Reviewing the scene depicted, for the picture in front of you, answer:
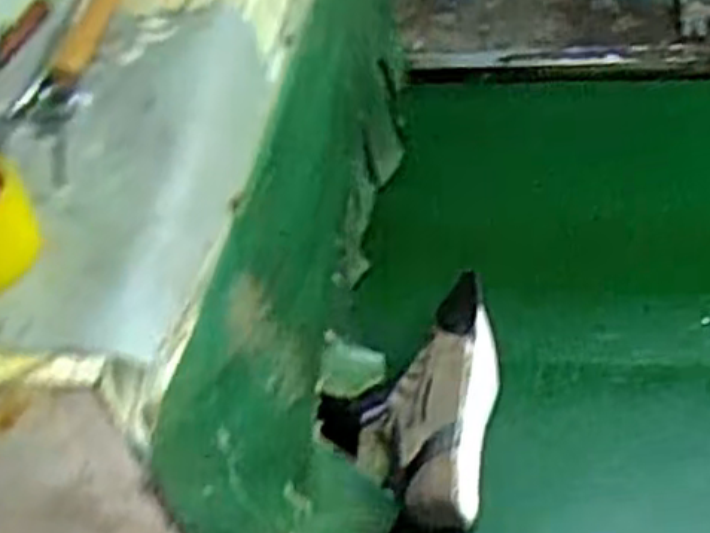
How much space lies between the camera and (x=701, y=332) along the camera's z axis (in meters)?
1.041

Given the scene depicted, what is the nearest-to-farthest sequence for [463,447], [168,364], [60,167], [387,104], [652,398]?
1. [168,364]
2. [60,167]
3. [463,447]
4. [652,398]
5. [387,104]

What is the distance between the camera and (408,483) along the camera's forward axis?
902 millimetres

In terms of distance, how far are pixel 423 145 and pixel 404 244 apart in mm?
139

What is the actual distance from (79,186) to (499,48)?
0.815 m

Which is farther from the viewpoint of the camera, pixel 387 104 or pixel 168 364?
pixel 387 104

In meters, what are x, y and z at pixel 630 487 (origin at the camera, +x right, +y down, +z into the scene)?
(0.262, 0.210, 0.938)

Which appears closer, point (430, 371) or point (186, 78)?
point (186, 78)

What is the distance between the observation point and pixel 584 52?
4.484 feet

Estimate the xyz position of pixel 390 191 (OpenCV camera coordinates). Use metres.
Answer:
(0.047, -0.093, 1.305)

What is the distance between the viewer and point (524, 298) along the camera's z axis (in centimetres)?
104.7

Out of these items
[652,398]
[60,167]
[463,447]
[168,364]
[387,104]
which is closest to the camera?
[168,364]

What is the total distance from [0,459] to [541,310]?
0.561 meters

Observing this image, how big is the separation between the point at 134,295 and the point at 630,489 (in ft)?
1.672

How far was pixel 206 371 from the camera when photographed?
2.425 feet

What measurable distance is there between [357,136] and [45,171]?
0.562 metres

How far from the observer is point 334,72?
1.172 meters

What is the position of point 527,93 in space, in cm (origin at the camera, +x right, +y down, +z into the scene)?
(22.9, -22.9, 136.3)

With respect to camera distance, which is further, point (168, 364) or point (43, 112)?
point (43, 112)

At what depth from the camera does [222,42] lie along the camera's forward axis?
808mm

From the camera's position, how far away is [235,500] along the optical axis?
752 millimetres

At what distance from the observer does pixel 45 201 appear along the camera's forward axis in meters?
0.720

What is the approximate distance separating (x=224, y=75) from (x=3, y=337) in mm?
275
